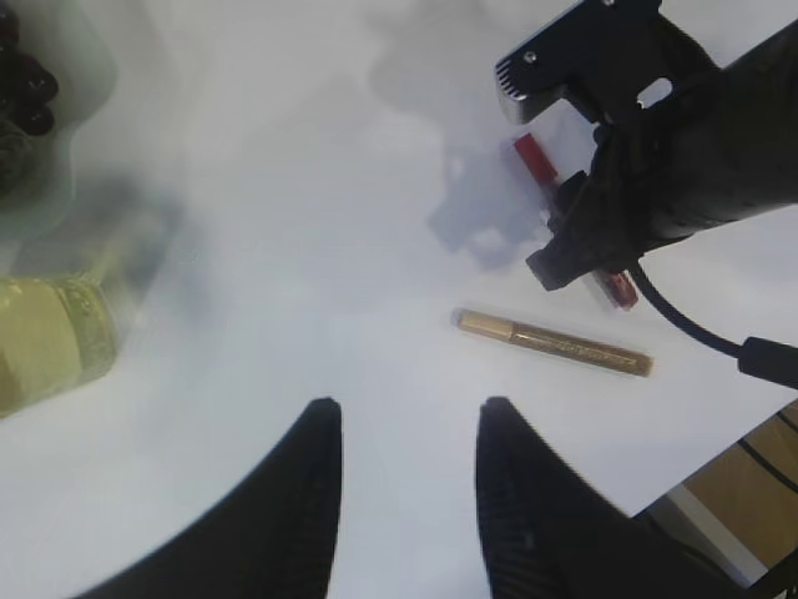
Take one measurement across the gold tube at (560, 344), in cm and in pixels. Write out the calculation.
Actual span ≈ 12.8 cm
Endpoints: (458, 318), (651, 368)
Apparent span = √((651 - 458)² + (368 - 318)²) = 199 px
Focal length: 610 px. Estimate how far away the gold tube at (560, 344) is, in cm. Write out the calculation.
Depth = focal length · actual span / apparent span = 610 · 12.8 / 199 = 39.2 cm
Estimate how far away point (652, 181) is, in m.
0.245
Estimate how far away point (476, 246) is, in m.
0.390
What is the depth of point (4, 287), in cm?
25.1
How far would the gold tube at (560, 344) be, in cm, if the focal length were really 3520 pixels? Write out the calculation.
Depth = focal length · actual span / apparent span = 3520 · 12.8 / 199 = 226.4 cm
